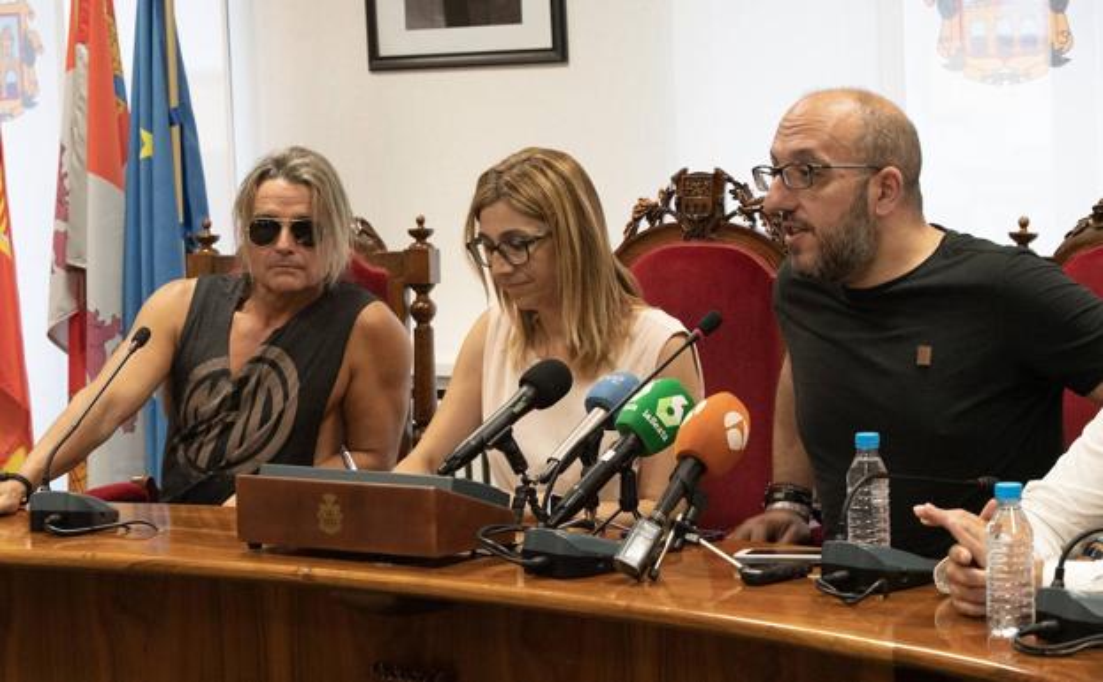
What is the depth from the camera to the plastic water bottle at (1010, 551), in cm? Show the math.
Opposite edges: (1011, 481), (1010, 639)
Actual size across the line of sight ≈ 18.0 cm
Size in pixels = sqrt((1011 - 1010)^2 + (639 - 481)^2) = 158 px
Focal length ≈ 1620 px
Distance = focal length * actual size / size in pixels = 1620 * 18.0 / 158 = 184.6 cm
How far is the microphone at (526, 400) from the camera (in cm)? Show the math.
Opposite edges: (437, 471), (568, 367)
Actual size across the line of sight ≈ 24.0 cm
Size in pixels = sqrt((568 - 437)^2 + (471 - 367)^2) = 167 px
Distance = focal length * actual size / size in pixels = 1620 * 24.0 / 167 = 232.8 cm
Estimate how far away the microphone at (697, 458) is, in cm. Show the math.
Opposite edges: (738, 398), (621, 571)
Actual size across the line of sight ≈ 27.3 cm
Size in pixels = sqrt((738 - 621)^2 + (571 - 398)^2) = 209 px
Distance = focal length * actual size / size in pixels = 1620 * 27.3 / 209 = 211.6 cm
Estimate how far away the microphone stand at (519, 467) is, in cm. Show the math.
Opposite edges: (504, 431), (544, 522)
Actual size across the line of sight ≈ 14.4 cm
Size in pixels = sqrt((544 - 504)^2 + (522 - 431)^2) = 99 px
Distance = focal length * actual size / size in pixels = 1620 * 14.4 / 99 = 235.6 cm
